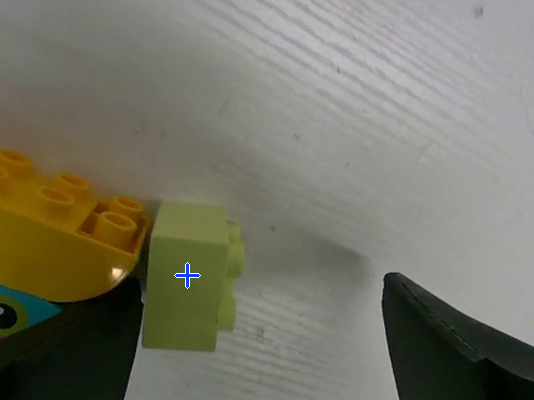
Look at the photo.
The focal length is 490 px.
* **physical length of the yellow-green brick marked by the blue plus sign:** 1.6 inches
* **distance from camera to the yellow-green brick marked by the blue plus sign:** 4.8 inches
